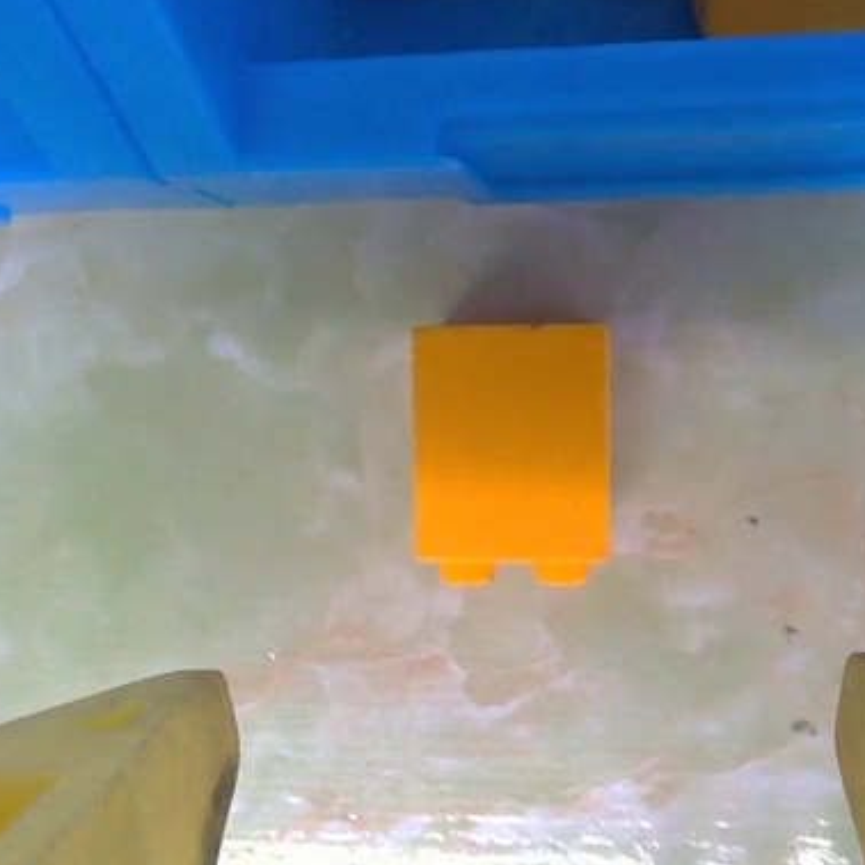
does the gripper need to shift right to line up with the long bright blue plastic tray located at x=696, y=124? Yes
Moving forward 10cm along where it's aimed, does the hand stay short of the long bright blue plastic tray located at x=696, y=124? No
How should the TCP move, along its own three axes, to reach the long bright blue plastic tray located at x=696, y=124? Right: 2.2cm, up: 5.0cm, forward: 5.1cm
